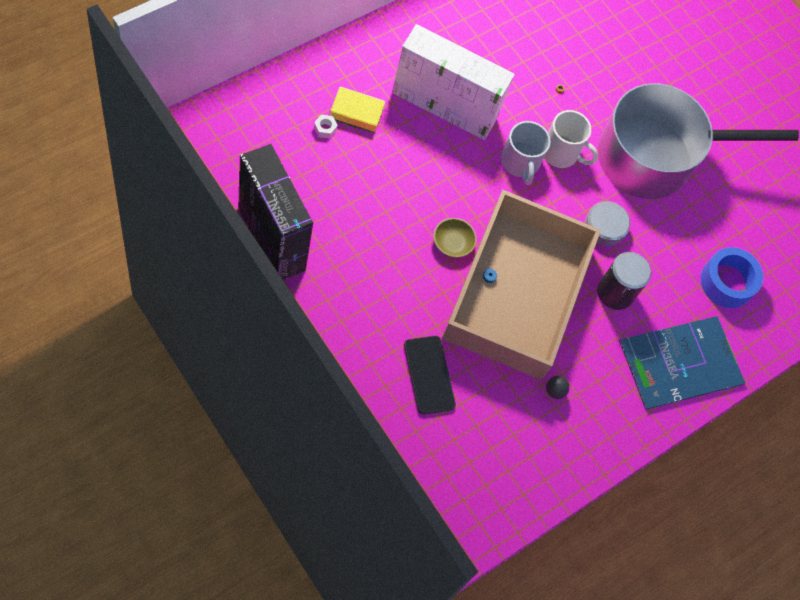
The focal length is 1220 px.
**Question:** distance from camera to the book @ (681, 362)?
**Answer:** 8 ft

**Question:** distance from camera to the phone @ (429, 374)?
**Answer:** 7 ft

**Question:** distance from camera to the mug @ (569, 140)?
**Answer:** 8 ft

**Question:** distance from camera to the box @ (274, 211)?
**Answer:** 7 ft

**Question:** distance from camera to pixel (184, 290)?
**Answer:** 8 ft

